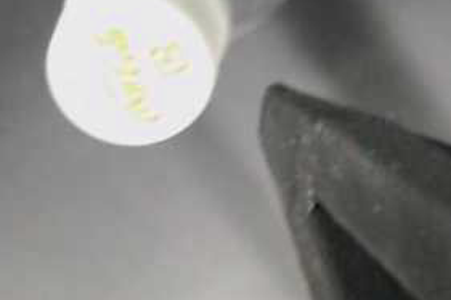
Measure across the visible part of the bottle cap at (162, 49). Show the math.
Real size: about 3.1 cm
Edge pixels: (61, 15), (217, 68)
Size in pixels = sqrt((217 - 61)^2 + (68 - 15)^2) = 165 px
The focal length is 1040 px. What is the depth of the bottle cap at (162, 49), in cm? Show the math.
Distance = focal length * real size / size in pixels = 1040 * 3.1 / 165 = 19.5 cm
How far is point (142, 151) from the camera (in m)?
0.439
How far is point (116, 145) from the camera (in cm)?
44.1
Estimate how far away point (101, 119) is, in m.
0.198
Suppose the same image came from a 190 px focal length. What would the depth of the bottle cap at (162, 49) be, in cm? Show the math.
Distance = focal length * real size / size in pixels = 190 * 3.1 / 165 = 3.6 cm
